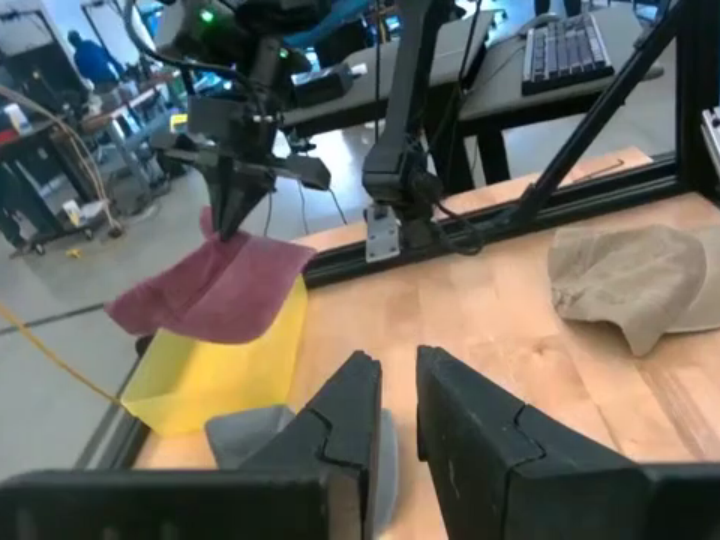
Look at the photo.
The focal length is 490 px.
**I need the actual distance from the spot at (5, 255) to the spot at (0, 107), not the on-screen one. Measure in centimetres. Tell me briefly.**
I get 162.3 cm.

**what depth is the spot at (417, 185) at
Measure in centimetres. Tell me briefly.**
Roughly 65.6 cm.

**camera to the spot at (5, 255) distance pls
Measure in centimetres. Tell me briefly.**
Around 487.4 cm.

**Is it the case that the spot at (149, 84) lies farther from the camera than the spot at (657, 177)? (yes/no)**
yes

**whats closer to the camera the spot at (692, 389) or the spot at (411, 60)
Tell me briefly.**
The spot at (692, 389), I think.

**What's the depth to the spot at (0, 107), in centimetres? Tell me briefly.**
Looks like 401.9 cm.

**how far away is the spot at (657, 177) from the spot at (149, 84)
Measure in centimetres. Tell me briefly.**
Best guess: 538.7 cm.

